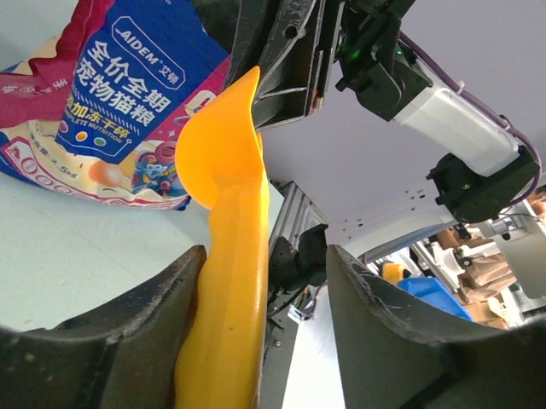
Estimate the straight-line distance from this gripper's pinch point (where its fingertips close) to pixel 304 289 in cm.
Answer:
60.2

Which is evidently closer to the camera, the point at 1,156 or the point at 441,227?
the point at 1,156

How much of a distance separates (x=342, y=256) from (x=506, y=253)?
1.19 meters

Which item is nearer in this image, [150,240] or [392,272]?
[150,240]

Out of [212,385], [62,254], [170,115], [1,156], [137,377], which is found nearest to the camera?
[137,377]

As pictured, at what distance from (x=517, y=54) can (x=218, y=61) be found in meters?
0.68

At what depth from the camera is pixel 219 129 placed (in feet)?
0.55

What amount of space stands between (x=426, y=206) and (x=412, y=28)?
39.5 centimetres

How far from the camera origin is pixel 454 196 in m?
0.50

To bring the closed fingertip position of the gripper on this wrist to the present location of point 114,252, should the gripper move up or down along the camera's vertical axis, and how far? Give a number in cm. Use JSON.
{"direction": "down", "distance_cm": 4.7}

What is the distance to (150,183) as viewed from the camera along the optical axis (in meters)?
0.44

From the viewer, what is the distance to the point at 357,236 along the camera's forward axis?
595 mm

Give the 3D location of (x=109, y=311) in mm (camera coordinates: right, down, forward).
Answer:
(-36, 23, 79)

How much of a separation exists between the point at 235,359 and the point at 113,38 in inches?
11.95

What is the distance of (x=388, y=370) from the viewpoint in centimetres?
7.0

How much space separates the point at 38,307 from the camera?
39.4 cm

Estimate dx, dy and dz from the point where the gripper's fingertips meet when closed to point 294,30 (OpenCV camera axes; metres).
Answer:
(0.017, -0.132, 0.090)

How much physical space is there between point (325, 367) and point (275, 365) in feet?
0.45

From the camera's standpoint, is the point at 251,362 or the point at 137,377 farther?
the point at 251,362

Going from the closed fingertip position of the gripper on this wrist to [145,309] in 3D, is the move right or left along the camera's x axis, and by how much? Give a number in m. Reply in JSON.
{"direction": "left", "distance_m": 0.026}

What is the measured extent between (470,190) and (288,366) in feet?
1.31

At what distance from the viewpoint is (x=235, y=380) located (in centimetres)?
9.6

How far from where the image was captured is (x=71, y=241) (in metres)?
0.46

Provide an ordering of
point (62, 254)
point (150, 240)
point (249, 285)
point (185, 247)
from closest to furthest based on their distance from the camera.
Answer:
point (249, 285) < point (62, 254) < point (150, 240) < point (185, 247)

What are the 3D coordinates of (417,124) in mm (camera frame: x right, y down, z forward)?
(158, -87, 400)

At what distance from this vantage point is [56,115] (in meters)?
0.38

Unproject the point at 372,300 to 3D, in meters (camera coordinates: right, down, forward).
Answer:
(0.024, 0.023, 0.087)
